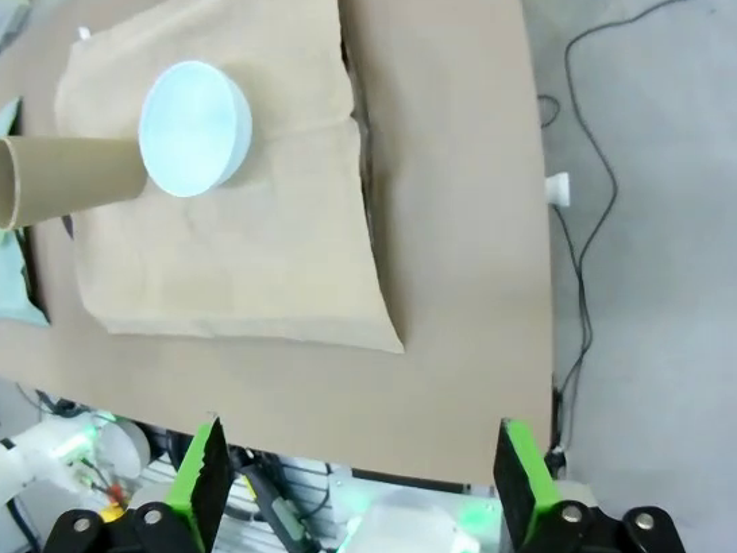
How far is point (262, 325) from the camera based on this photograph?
452 mm

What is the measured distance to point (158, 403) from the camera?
0.558 m

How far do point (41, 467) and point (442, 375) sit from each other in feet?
2.968

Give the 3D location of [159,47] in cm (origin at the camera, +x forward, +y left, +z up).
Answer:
(43.0, 20.8, 23.4)

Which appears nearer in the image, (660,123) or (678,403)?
(660,123)

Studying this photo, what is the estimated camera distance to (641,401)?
1.158m

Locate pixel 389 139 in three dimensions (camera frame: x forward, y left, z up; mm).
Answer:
(370, -17, 106)

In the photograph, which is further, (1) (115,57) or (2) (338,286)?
(1) (115,57)

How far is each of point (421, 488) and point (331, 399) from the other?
232mm

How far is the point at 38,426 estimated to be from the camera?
2.851ft

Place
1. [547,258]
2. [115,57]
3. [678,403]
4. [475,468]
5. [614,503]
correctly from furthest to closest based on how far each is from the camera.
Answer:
[614,503], [678,403], [115,57], [475,468], [547,258]

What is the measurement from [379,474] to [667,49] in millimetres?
1139

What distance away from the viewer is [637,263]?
1103 millimetres

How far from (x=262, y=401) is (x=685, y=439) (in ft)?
4.030

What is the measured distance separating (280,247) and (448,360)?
0.563 ft

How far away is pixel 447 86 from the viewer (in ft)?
1.124

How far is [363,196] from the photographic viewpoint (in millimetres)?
361

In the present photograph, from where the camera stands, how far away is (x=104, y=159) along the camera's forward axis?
421 mm

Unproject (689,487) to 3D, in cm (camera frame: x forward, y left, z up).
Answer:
(113.1, -95.1, -60.8)

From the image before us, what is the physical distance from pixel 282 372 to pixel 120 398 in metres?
0.295

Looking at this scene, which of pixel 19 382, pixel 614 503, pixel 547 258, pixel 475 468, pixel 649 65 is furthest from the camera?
pixel 614 503

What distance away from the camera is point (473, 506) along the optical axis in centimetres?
55.6

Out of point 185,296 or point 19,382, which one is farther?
point 19,382
